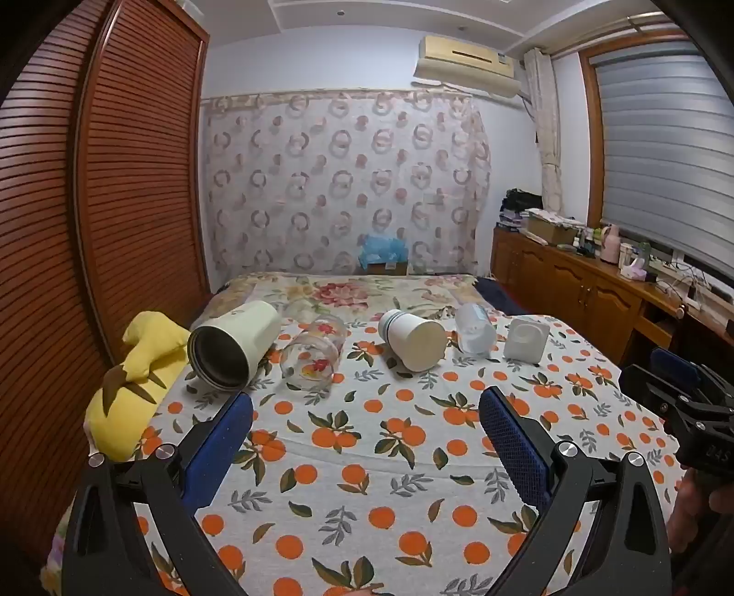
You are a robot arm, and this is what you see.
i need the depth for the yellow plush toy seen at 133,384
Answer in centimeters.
Approx. 39.7 cm.
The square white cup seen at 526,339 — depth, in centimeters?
Approx. 36.7 cm.
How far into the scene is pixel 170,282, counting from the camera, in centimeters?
Approx. 94.3 cm.
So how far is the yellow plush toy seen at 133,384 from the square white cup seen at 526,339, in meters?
Approx. 0.701 m.
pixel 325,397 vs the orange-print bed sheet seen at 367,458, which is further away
Pixel 325,397.
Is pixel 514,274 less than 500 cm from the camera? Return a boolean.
True
